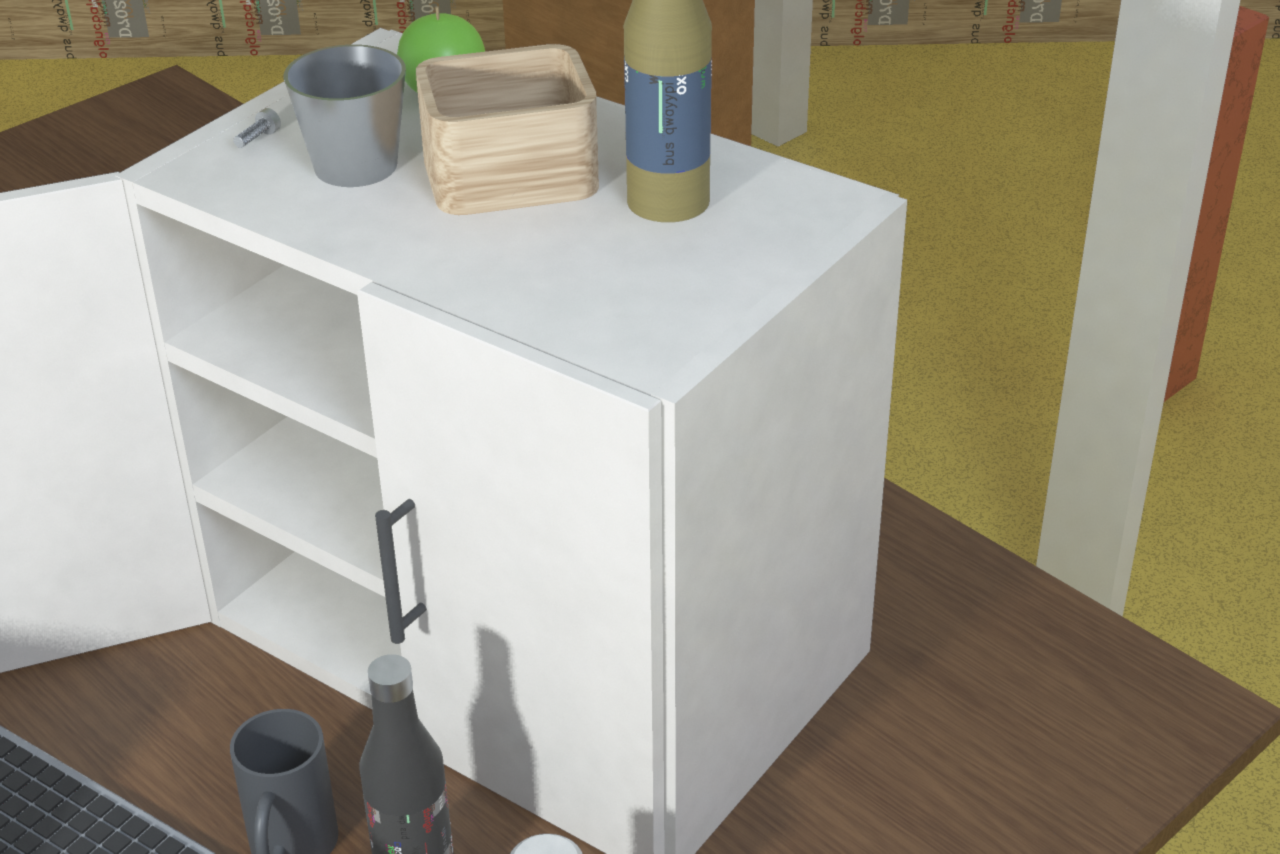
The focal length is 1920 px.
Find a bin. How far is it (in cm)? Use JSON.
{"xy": [508, 141], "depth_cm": 135.1}
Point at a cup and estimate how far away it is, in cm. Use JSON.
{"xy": [349, 125], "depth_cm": 137.1}
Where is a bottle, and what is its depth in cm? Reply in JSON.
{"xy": [402, 769], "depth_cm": 135.1}
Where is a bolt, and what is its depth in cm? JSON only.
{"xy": [261, 125], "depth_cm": 146.4}
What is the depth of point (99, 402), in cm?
152.8
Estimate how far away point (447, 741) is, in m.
1.538
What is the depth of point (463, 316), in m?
1.276
